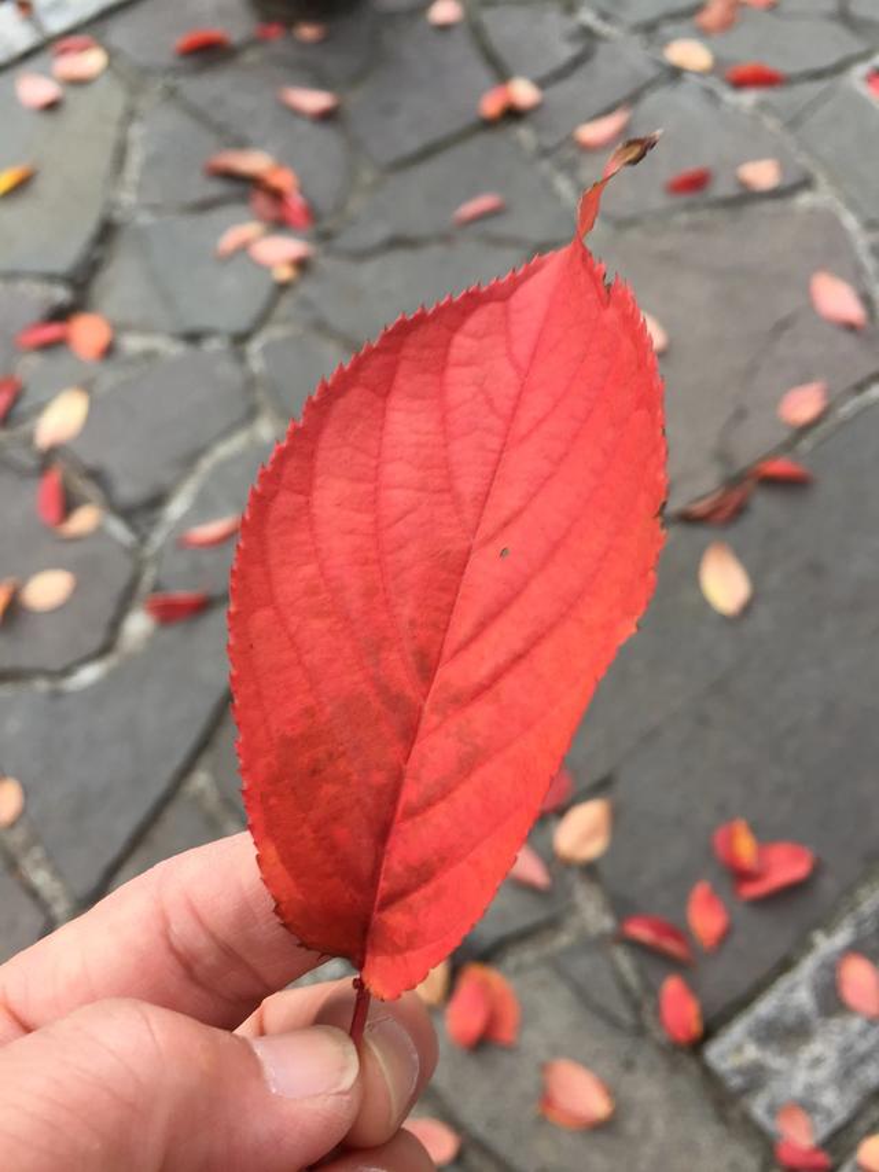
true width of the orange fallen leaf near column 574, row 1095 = 0.05 meters.
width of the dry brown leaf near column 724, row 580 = 0.04 meters.
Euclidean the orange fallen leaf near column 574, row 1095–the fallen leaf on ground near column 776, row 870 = 0.25 meters.
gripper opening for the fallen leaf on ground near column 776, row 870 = 0.04 meters.
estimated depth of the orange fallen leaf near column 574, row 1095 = 1.31 meters.
